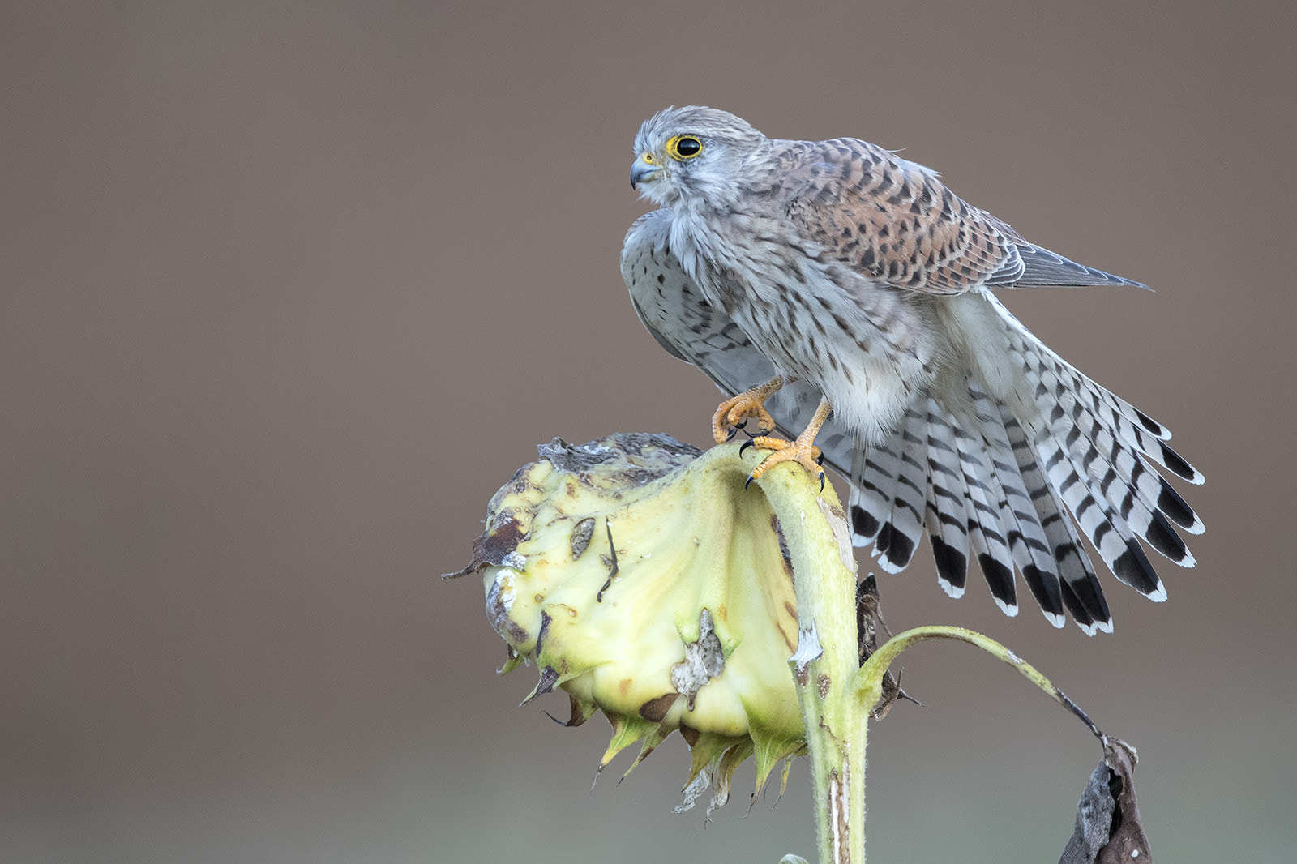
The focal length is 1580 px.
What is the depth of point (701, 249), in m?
0.687
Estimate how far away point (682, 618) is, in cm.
48.2
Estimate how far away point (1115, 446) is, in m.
0.656
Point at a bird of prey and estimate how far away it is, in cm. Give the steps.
Position in the image: (898, 360)
Edge pixels: (637, 138), (1162, 589)
Span in the image = √((1162 − 637)² + (589 − 138)²) = 692 px
Real span ≈ 30.0 cm
Distance = focal length × real span ÷ span in the image = 1580 × 30.0 ÷ 692 = 68.5 cm
